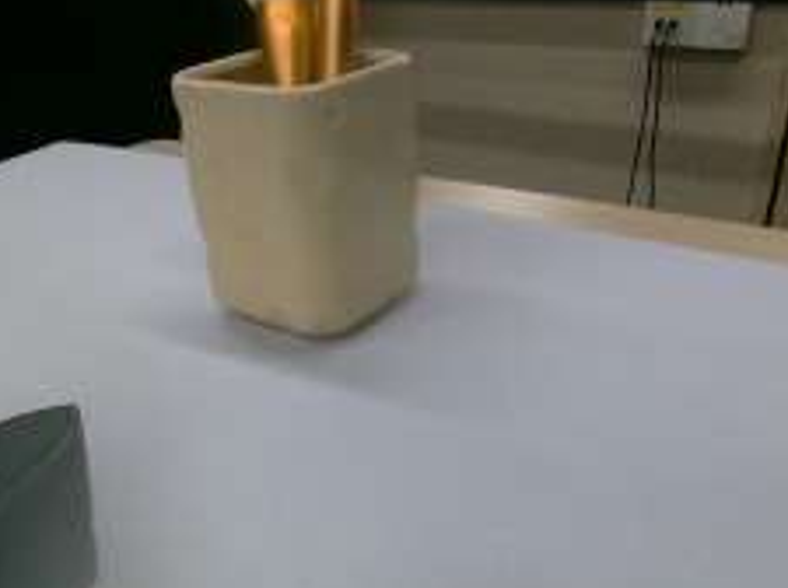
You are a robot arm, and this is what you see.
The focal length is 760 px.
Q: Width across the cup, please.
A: around 95 millimeters
